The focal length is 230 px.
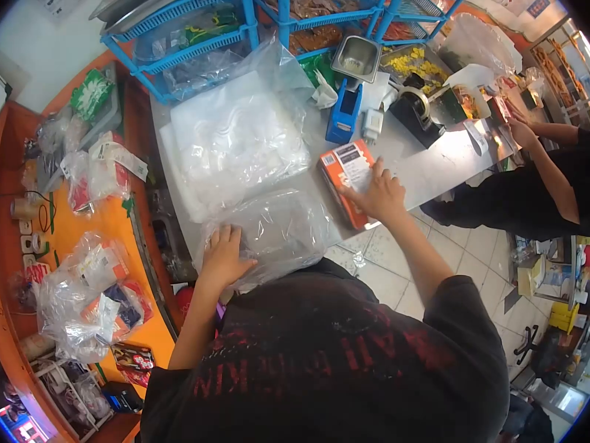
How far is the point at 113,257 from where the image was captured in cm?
44.4

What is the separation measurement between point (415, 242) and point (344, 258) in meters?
0.997

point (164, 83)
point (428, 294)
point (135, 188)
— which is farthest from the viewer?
point (135, 188)

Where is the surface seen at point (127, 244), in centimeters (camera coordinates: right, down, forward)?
(-45.2, 6.3, 48.8)

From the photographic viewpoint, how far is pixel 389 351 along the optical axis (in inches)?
6.66

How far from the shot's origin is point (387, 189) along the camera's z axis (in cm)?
40.7

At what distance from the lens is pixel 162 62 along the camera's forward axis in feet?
1.154

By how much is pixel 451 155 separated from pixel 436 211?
2.839 feet

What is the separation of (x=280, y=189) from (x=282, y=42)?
1.157ft

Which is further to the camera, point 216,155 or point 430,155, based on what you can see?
point 430,155

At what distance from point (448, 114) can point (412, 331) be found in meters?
0.678

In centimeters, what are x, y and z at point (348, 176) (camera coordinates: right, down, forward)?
(11.1, -9.2, 45.9)

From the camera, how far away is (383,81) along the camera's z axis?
514 mm

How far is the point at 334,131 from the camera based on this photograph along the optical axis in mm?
472

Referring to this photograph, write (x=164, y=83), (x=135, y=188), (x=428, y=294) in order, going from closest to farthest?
(x=428, y=294)
(x=164, y=83)
(x=135, y=188)

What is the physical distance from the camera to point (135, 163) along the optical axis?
1.680 ft

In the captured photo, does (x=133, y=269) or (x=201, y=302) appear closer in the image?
(x=201, y=302)

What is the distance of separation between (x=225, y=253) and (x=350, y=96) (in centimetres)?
49.2

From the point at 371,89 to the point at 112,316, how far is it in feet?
2.864

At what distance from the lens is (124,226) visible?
0.488m

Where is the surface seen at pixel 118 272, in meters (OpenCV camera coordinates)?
(-0.460, 0.133, 0.449)

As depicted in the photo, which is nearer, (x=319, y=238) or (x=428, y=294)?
(x=428, y=294)

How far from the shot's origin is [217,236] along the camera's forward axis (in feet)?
1.446
